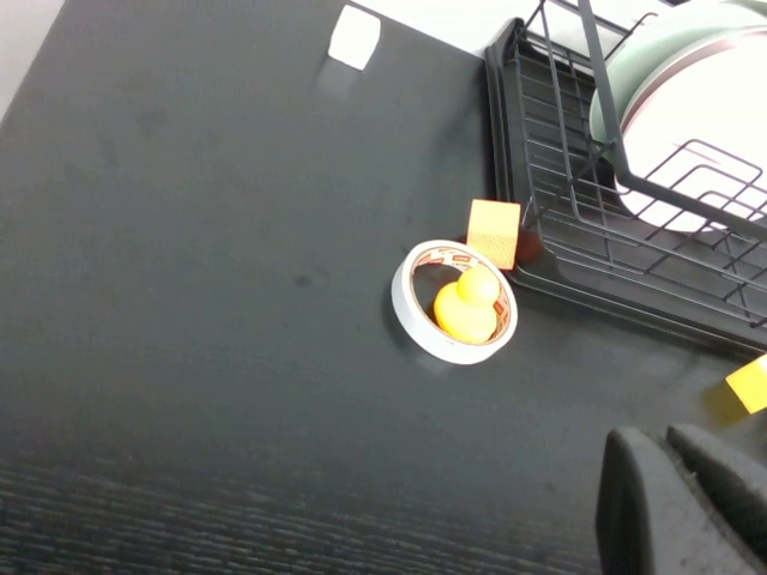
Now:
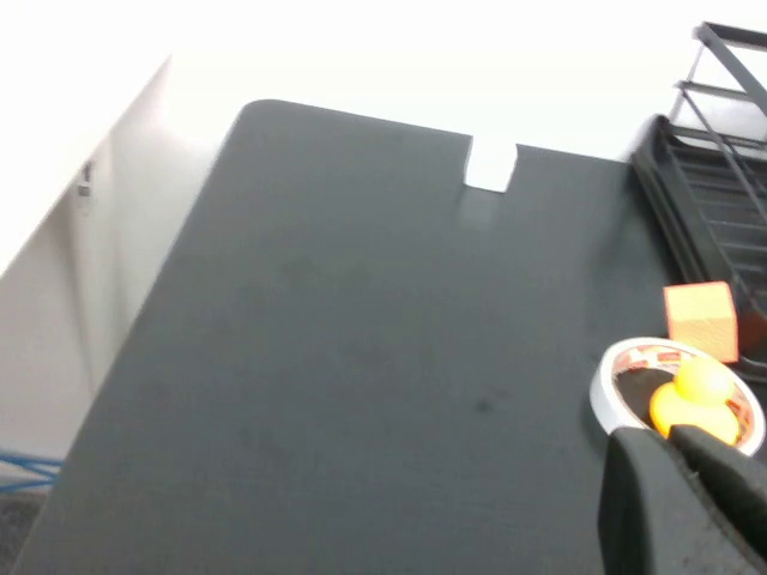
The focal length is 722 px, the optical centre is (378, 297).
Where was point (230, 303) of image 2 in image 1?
[81, 148]
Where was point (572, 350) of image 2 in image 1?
[387, 240]
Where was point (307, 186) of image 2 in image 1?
[171, 26]
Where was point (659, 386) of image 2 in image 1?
[447, 283]
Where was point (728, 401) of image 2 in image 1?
[495, 303]
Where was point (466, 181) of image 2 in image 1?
[329, 52]
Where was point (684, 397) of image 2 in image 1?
[462, 298]
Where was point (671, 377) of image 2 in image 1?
[458, 276]
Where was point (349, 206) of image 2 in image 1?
[211, 58]
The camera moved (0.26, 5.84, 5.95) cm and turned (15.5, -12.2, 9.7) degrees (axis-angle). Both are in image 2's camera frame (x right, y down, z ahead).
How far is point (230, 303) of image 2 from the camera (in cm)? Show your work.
Match in image 1: (81, 148)
Lens distortion: small
Without the rotation = (81, 148) rotated by (-15.5, 12.2, -9.7) degrees = (248, 384)
Shift in y = 384 - 303 = 81 px
Pixels from centre = 384 - 297 = 87 px
Depth = (focal length * move down - pixels from centre * move ahead) / shift = (722 * 5.84 - 87 * 5.95) / 81 = (4216.48 - 517.65) / 81 = 3698.83 / 81 = 45.7 cm
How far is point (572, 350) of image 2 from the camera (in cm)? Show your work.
Match in image 1: (387, 240)
Lens distortion: small
Without the rotation = (387, 240) rotated by (-15.5, 12.2, -9.7) degrees = (552, 424)
Shift in y = 424 - 350 = 74 px
Pixels from centre = 424 - 297 = 127 px
Depth = (focal length * move down - pixels from centre * move ahead) / shift = (722 * 5.84 - 127 * 5.95) / 74 = (4216.48 - 755.65) / 74 = 3460.83 / 74 = 46.8 cm
